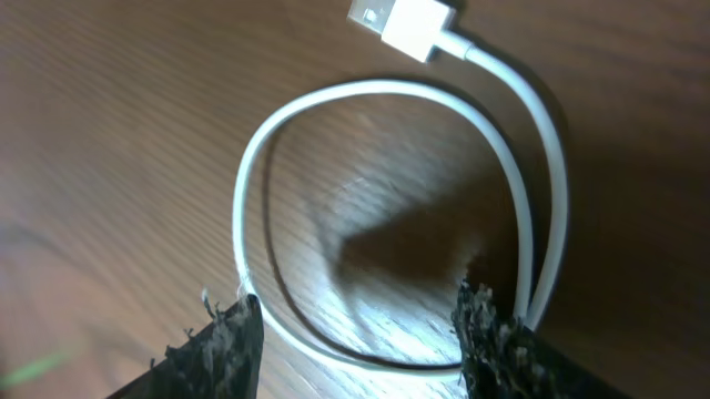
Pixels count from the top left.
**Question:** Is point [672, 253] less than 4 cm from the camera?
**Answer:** No.

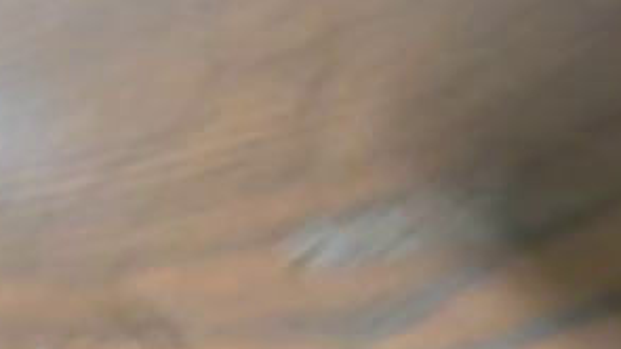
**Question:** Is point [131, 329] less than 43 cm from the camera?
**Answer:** Yes.

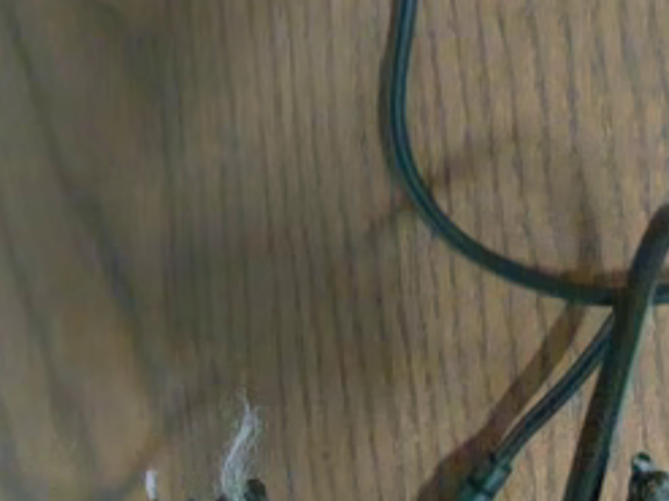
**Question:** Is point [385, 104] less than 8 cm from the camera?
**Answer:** No.

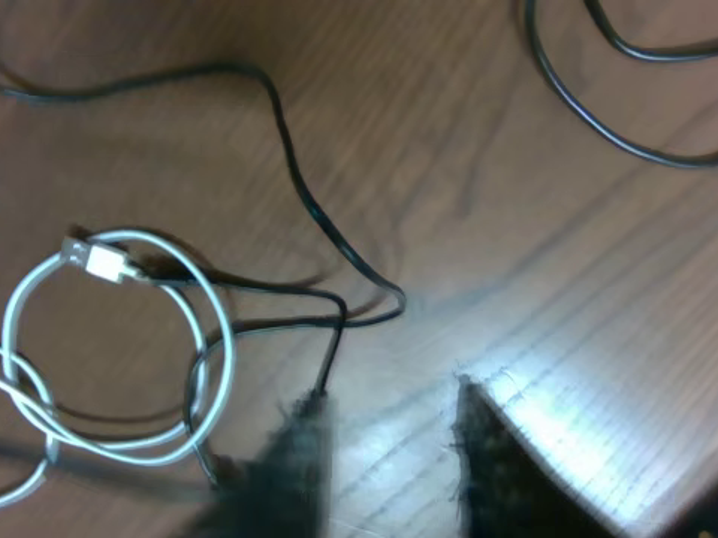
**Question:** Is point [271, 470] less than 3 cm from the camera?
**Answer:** No.

